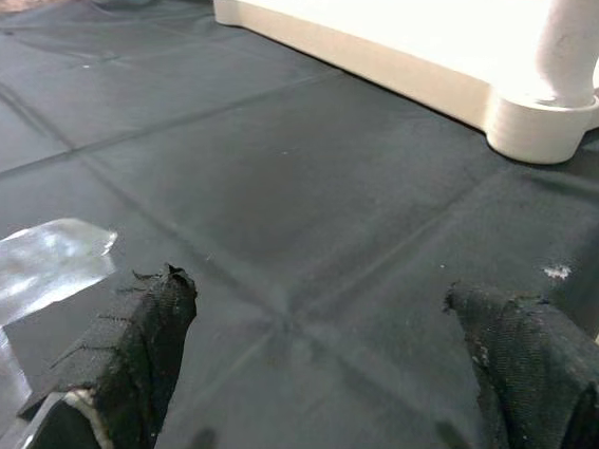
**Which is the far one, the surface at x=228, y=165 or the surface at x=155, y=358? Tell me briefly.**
the surface at x=228, y=165

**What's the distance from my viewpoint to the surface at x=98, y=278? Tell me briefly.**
Roughly 0.186 m from the viewpoint.

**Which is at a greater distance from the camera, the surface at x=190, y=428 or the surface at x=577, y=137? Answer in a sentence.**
The surface at x=577, y=137 is further away.

